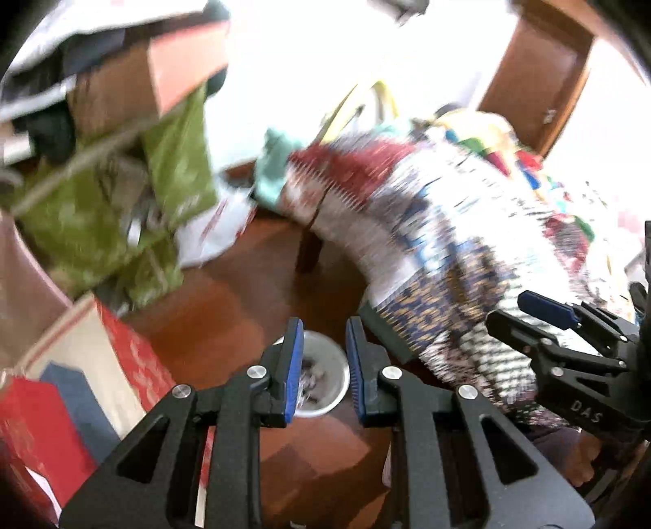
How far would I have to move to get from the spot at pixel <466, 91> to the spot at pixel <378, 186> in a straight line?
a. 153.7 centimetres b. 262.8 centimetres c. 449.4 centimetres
b
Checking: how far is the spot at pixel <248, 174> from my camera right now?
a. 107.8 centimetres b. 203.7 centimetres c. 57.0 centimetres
a
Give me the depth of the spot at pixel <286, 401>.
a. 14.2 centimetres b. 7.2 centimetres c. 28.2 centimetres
b
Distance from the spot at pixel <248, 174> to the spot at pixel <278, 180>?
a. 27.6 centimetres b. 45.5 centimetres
a
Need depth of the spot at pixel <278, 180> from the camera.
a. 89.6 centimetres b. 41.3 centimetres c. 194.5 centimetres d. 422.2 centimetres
a
